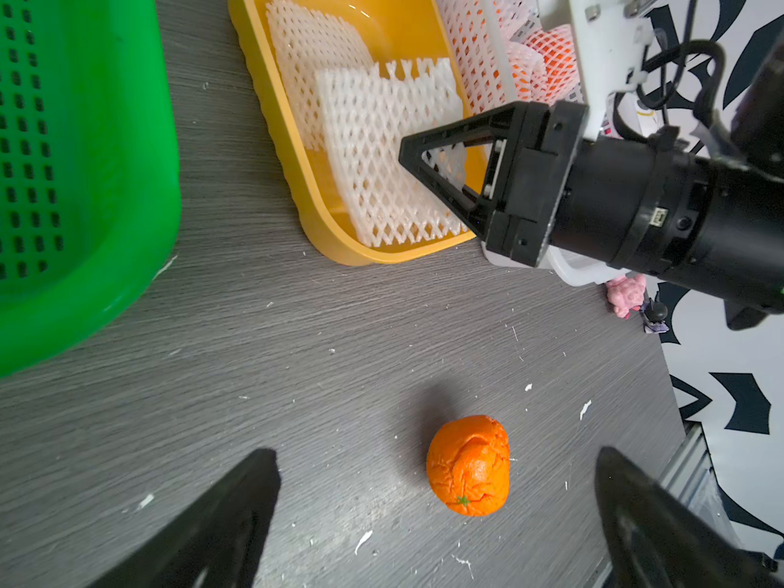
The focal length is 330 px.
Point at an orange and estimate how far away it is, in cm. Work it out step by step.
Pixel: (470, 452)
Edges: (427, 465), (509, 465)
Size in pixels = 509 - 427 = 82 px
Real size ≈ 6.1 cm
Depth = focal length * real size / size in pixels = 330 * 6.1 / 82 = 24.5 cm
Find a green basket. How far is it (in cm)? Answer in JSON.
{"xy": [64, 192], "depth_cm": 17.2}
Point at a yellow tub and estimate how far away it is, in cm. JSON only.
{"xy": [401, 33], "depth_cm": 29.7}
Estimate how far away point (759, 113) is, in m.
0.116
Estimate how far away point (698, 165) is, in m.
0.138
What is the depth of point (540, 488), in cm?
34.6
